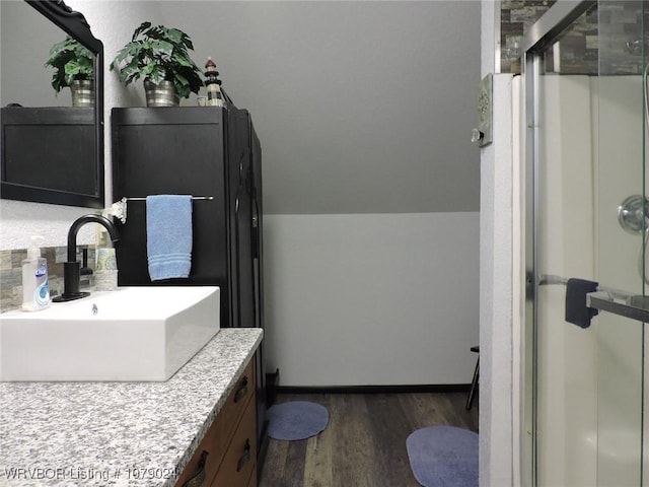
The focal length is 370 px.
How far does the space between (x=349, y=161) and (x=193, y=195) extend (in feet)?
4.24

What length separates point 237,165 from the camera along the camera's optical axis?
1.50 meters

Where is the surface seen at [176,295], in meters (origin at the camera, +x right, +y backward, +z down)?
(-0.45, -1.13, 0.16)

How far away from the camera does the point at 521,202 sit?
1326 mm

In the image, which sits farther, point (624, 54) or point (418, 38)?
point (418, 38)

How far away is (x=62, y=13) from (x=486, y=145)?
1475mm

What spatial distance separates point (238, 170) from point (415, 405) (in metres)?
2.08

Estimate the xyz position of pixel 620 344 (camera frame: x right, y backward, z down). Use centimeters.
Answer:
(84, -104, 29)

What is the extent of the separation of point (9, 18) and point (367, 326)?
101 inches

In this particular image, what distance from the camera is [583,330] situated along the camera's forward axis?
120cm

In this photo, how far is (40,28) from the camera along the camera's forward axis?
104cm

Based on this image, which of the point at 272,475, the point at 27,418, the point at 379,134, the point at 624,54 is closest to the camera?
the point at 27,418

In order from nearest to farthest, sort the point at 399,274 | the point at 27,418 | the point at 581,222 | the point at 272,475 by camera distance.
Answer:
the point at 27,418 < the point at 581,222 < the point at 272,475 < the point at 399,274

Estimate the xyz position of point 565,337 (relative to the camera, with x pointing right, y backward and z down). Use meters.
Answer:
(0.83, -1.28, 0.32)

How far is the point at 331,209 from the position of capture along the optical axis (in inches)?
110

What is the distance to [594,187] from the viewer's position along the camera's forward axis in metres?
1.17

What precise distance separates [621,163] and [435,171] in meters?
1.49

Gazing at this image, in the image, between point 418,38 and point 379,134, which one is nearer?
point 418,38

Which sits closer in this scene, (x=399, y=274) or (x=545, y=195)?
(x=545, y=195)

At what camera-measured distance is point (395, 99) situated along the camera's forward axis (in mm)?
2145

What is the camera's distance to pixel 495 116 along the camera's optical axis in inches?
52.7

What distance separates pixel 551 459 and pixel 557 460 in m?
0.02

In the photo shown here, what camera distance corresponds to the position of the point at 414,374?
2.86 metres
